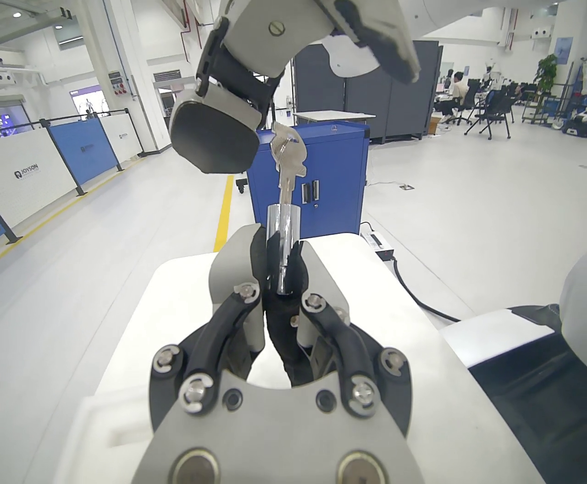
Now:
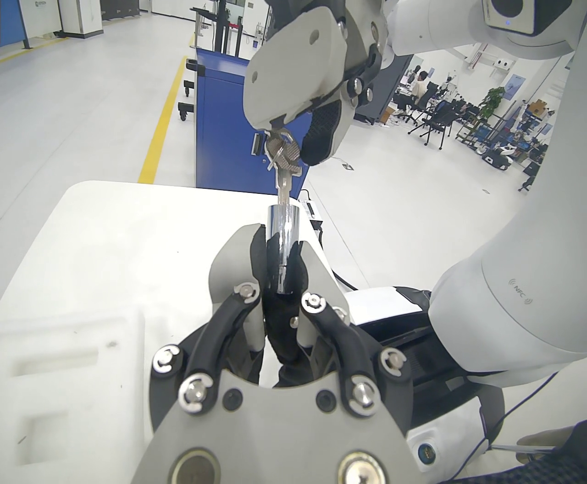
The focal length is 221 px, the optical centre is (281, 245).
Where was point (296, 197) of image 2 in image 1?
[357, 231]
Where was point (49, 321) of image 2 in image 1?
[140, 389]
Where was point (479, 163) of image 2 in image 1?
[562, 138]
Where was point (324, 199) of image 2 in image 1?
[390, 227]
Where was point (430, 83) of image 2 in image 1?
[470, 80]
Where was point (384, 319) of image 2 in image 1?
[507, 353]
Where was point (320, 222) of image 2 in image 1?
[391, 252]
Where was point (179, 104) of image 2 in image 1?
[237, 181]
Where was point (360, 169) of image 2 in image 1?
[420, 186]
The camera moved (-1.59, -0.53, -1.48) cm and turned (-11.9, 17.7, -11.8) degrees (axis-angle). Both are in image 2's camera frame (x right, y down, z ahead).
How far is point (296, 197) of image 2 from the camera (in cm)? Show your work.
In image 1: (357, 231)
Lens distortion: small
Without the rotation = (357, 231) rotated by (11.9, -17.7, 11.8) degrees = (293, 194)
Disparity in x = 293 - 296 = -3 px, too small to triangulate
Estimated depth: about 144.0 cm
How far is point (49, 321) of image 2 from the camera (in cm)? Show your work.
In image 1: (140, 389)
Lens distortion: too large to triangulate
Estimated depth: about 27.2 cm
